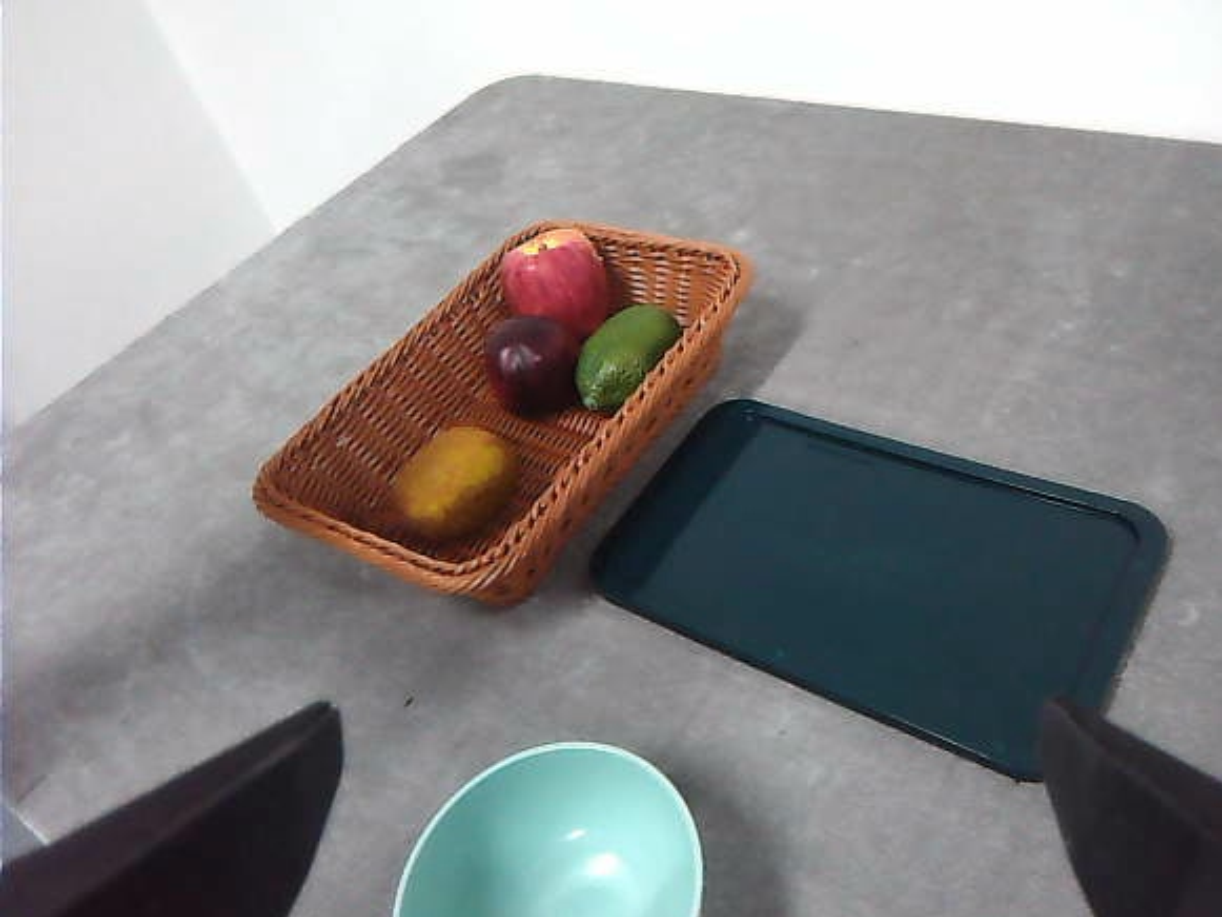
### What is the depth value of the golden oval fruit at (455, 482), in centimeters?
52.5

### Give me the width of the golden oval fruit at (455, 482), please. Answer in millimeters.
71

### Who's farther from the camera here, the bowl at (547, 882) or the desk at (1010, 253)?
desk

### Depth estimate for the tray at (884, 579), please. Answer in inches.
19.0

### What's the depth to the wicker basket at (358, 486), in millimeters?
590

